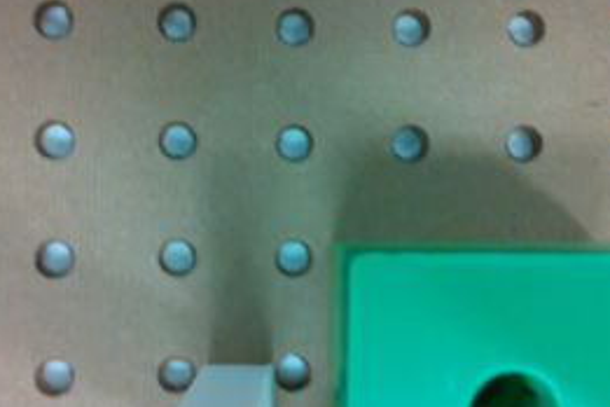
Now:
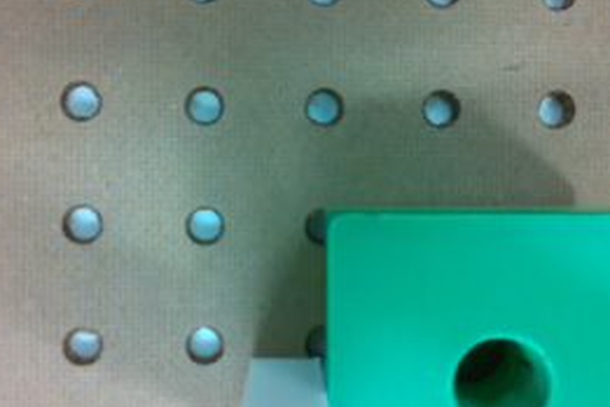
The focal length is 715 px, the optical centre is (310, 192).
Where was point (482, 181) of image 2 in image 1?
[564, 214]
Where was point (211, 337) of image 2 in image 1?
[302, 366]
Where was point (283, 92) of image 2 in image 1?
[372, 129]
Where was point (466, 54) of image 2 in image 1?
[548, 92]
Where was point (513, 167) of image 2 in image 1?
[594, 200]
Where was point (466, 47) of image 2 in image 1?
[548, 85]
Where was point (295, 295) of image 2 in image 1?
hidden
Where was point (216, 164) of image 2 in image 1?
[307, 199]
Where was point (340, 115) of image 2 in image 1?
[424, 151]
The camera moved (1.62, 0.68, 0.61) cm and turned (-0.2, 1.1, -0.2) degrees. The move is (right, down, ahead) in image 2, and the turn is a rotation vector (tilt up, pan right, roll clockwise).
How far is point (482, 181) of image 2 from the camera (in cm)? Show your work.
In image 1: (564, 214)
Lens distortion: small
With the camera's turn undone = (564, 214) rotated by (0.2, -1.1, 0.2) degrees = (549, 212)
Shift in x = 549 − 482 = 67 px
Pixels from centre = 549 − 310 = 239 px
Depth = (focal length × move right − pixels from centre × move ahead) / shift = (715 × 1.62 − 239 × 0.61) / 67 = (1158.3 − 145.79) / 67 = 1012.51 / 67 = 15.1 cm
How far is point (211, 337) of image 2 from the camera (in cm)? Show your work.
In image 1: (302, 366)
Lens distortion: small
With the camera's turn undone = (302, 366) rotated by (0.2, -1.1, 0.2) degrees = (288, 363)
Shift in x = 288 − 211 = 77 px
Pixels from centre = 288 − 310 = -22 px
Depth = (focal length × move right − pixels from centre × move ahead) / shift = (715 × 1.62 − (-22) × 0.61) / 77 = (1158.3 − (-13.42)) / 77 = 1171.72 / 77 = 15.2 cm
